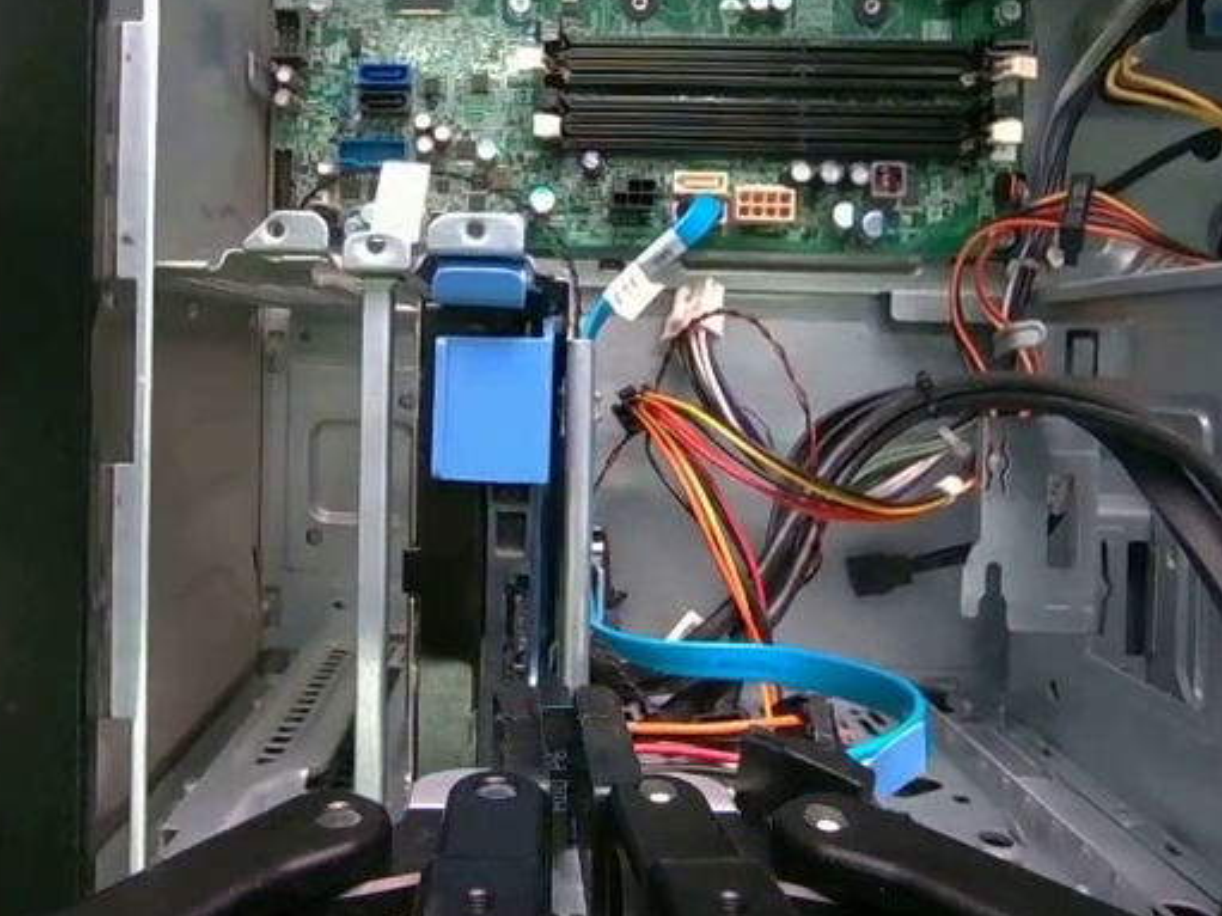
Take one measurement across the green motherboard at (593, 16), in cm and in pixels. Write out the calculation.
Real size: about 24.4 cm
Opposite edges: (276, 16), (1027, 16)
Size in the image = 1027 - 276 = 751 px
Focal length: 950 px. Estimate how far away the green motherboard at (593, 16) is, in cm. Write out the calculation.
Distance = focal length * real size / size in the image = 950 * 24.4 / 751 = 30.9 cm
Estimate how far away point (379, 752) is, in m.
0.176
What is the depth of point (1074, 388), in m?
0.240
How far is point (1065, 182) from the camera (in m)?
0.312
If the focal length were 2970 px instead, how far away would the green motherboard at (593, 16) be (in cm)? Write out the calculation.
Distance = focal length * real size / size in the image = 2970 * 24.4 / 751 = 96.5 cm
